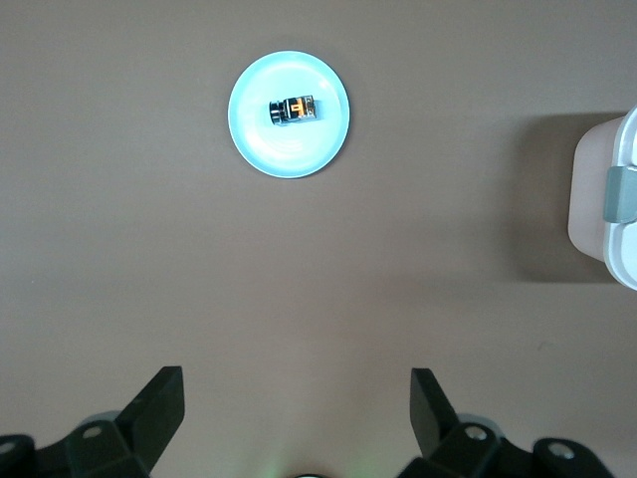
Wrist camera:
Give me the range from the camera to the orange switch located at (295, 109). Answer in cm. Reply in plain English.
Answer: The estimated depth of the orange switch located at (295, 109) from the camera is 56.3 cm.
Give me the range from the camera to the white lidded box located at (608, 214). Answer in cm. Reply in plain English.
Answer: The estimated depth of the white lidded box located at (608, 214) from the camera is 44.6 cm.
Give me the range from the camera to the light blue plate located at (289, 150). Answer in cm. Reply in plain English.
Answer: The estimated depth of the light blue plate located at (289, 150) from the camera is 60.3 cm.
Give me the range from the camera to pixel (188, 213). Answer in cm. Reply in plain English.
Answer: The estimated depth of pixel (188, 213) from the camera is 63.7 cm.
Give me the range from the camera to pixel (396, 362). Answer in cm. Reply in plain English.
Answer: The estimated depth of pixel (396, 362) from the camera is 65.2 cm.
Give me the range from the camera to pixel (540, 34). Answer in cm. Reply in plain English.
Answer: The estimated depth of pixel (540, 34) from the camera is 55.2 cm.
